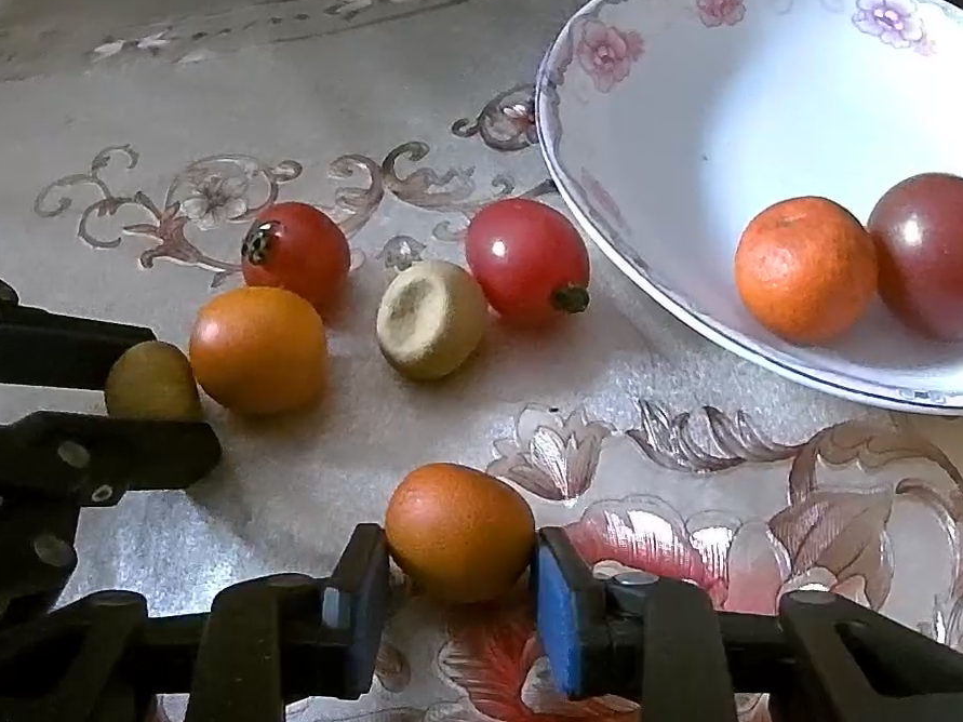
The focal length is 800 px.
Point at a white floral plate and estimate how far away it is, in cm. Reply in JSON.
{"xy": [700, 94], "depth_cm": 22.9}
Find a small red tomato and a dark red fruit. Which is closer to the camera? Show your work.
Small red tomato: at (526, 255), depth ≈ 18.1 cm
Dark red fruit: at (947, 245), depth ≈ 15.3 cm
Comparison: 15.3 < 18.1
Answer: dark red fruit
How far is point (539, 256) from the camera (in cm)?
18.1
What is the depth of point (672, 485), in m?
0.169
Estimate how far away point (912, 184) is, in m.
0.162
